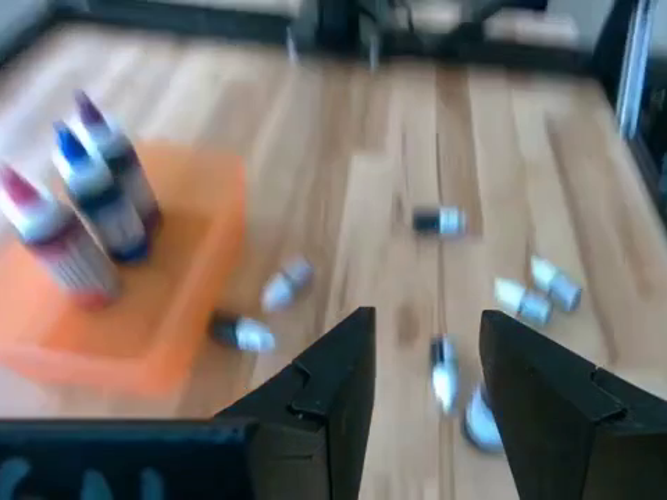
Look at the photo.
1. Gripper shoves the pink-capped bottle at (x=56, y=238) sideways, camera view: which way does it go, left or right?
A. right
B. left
B
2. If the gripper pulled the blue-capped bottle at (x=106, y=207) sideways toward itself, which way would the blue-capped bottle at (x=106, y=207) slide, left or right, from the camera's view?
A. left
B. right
B
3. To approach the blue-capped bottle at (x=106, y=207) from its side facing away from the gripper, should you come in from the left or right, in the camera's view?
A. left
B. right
A
